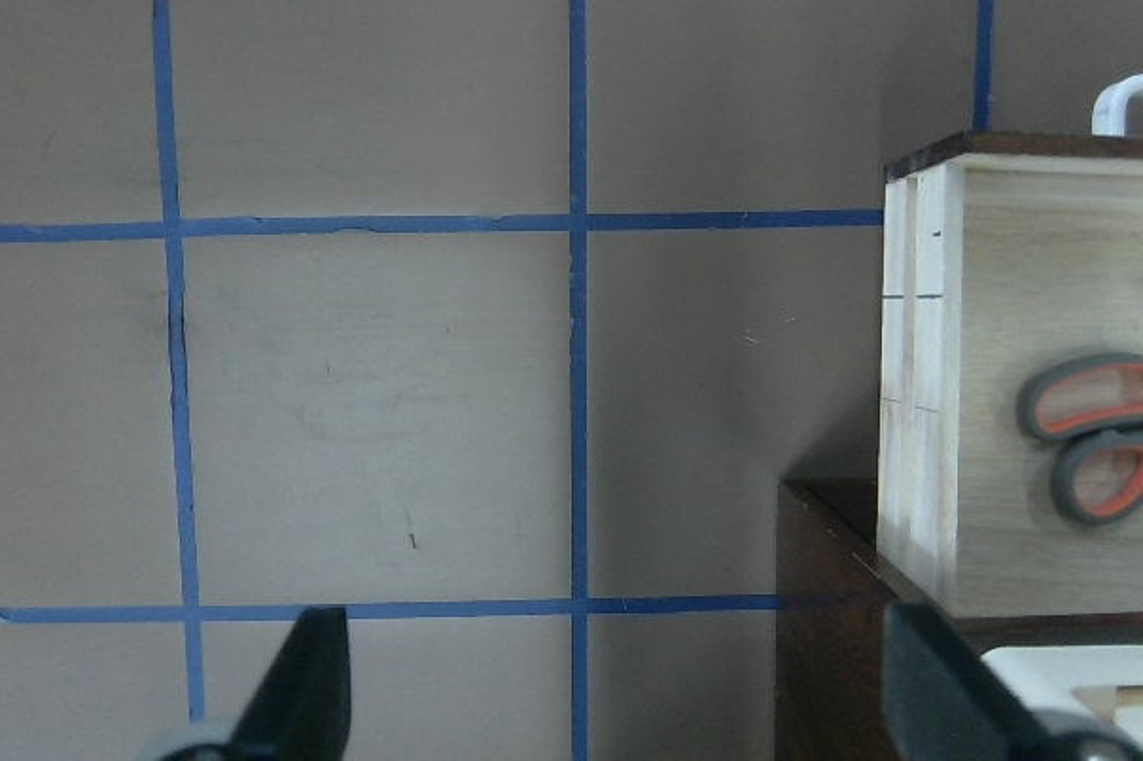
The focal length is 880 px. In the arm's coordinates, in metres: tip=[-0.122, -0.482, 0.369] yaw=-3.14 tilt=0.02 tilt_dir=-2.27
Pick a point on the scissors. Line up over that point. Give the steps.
Scissors: pixel (1081, 406)
Spot straight below the gripper: (555, 348)
Error right in the image ≈ 0.248 m
Error up in the image ≈ -0.014 m
Image right, in the arm's axes = (cos(yaw), sin(yaw)) = (cos(-3.14), sin(-3.14)) = (-1.000, -0.002)
Image up, in the arm's axes = (-sin(yaw), cos(yaw)) = (0.002, -1.000)
Move = error right × image right + error up × image up = 0.248 × (-1.000, -0.002) + (-0.014) × (0.002, -1.000) = (-0.248, 0.014) m
New position = tip + move = (-0.122, -0.482) + (-0.248, 0.014) = (-0.370, -0.468) m
Length of the move = √((-0.248)² + 0.014²) = 0.248 m
Lined up before moving (within 0.02 m)? 0.248 ≥ 0.02, so no
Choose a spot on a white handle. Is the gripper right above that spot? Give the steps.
White handle: pixel (1115, 97)
Spot straight below the gripper: (555, 348)
Error right in the image ≈ 0.243 m
Error up in the image ≈ 0.128 m
Image right, in the arm's axes = (cos(yaw), sin(yaw)) = (cos(-3.14), sin(-3.14)) = (-1.000, -0.002)
Image up, in the arm's axes = (-sin(yaw), cos(yaw)) = (0.002, -1.000)
Move = error right × image right + error up × image up = 0.243 × (-1.000, -0.002) + 0.128 × (0.002, -1.000) = (-0.243, -0.128) m
New position = tip + move = (-0.122, -0.482) + (-0.243, -0.128) = (-0.365, -0.610) m
Length of the move = √((-0.243)² + (-0.128)²) = 0.275 m
Lined up (within 0.02 m)? 0.275 ≥ 0.02, so no
